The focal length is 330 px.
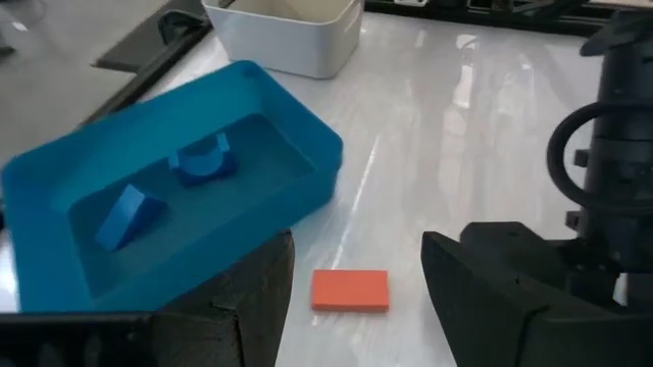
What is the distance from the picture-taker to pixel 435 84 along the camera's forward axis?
0.432 metres

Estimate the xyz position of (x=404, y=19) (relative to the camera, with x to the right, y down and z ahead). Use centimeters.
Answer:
(12.1, -26.9, 53.2)

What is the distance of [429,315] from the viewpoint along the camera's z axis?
26.2cm

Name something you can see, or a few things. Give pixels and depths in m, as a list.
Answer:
- red block (350, 290): 0.263 m

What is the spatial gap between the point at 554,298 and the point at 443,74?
430mm

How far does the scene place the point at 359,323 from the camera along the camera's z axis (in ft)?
0.858

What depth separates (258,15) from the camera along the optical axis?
1.303ft

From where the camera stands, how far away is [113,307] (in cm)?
23.1

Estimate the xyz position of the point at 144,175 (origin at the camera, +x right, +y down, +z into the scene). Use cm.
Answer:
(-20.5, -1.2, 36.4)

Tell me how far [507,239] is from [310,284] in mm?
157

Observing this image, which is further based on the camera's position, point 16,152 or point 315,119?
point 16,152

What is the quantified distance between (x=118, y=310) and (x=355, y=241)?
0.193m

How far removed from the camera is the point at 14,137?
5.777ft

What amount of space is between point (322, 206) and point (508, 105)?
0.866ft

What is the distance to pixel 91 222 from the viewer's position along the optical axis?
13.00 inches

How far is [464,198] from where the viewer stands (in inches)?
12.81

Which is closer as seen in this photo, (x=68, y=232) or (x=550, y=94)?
(x=68, y=232)

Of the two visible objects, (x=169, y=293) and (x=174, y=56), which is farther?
(x=174, y=56)
